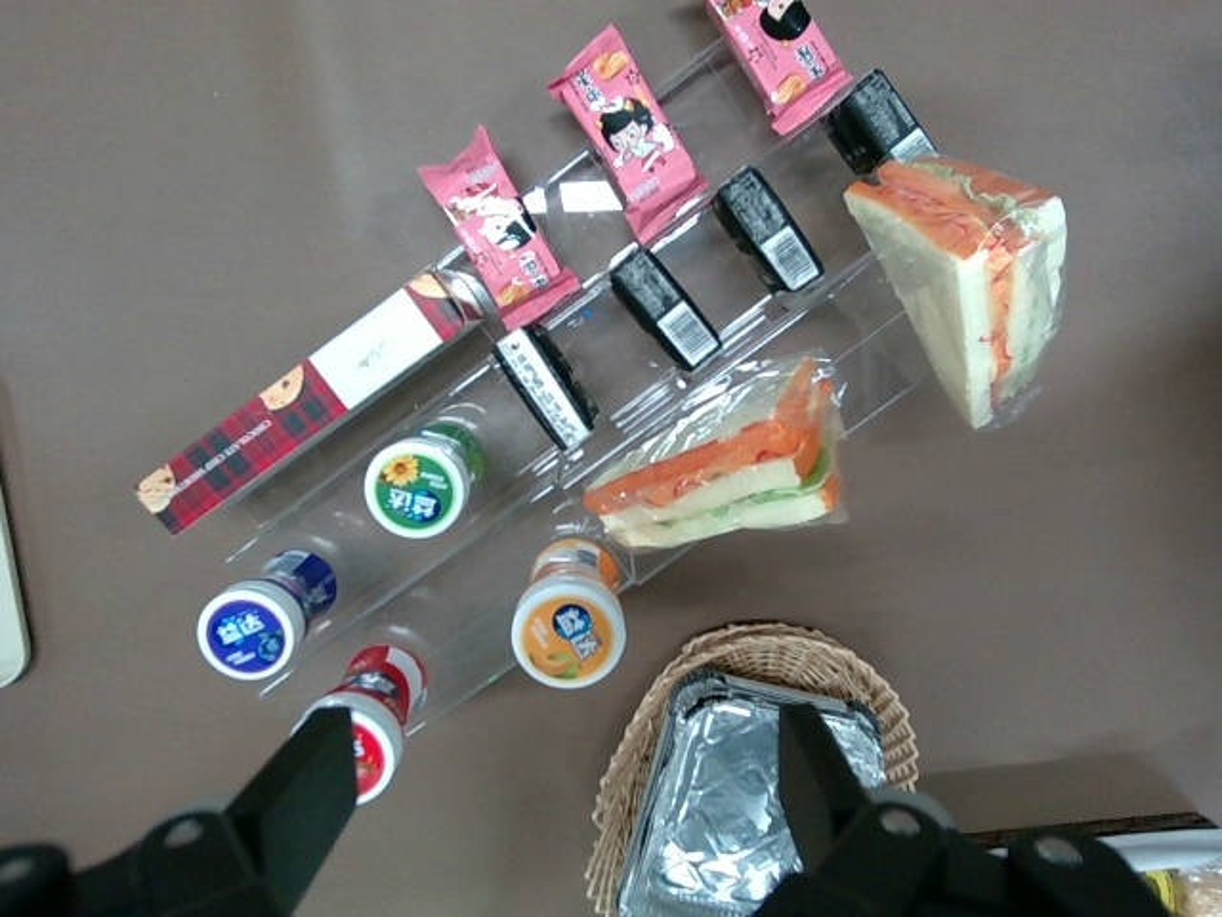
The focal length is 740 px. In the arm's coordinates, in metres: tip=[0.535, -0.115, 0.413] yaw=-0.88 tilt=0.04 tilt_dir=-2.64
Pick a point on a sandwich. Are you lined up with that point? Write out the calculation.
Sandwich: pixel (965, 237)
Spot straight below the gripper: (607, 481)
Error right in the picture: about 0.158 m
Error up in the picture: about 0.116 m
Picture right, in the arm's axes = (cos(yaw), sin(yaw)) = (cos(-0.88), sin(-0.88)) = (0.637, -0.771)
Picture up, in the arm's axes = (-sin(yaw), cos(yaw)) = (0.771, 0.637)
Move = error right * picture right + error up * picture up = 0.158 * (0.637, -0.771) + 0.116 * (0.771, 0.637) = (0.190, -0.048) m
Target = tip + move = (0.535, -0.115) + (0.190, -0.048) = (0.725, -0.163) m
Length of the move = sqrt(0.190^2 + (-0.048)^2) = 0.196 m
Lined up (within 0.02 m)? 0.196 >= 0.02, so no
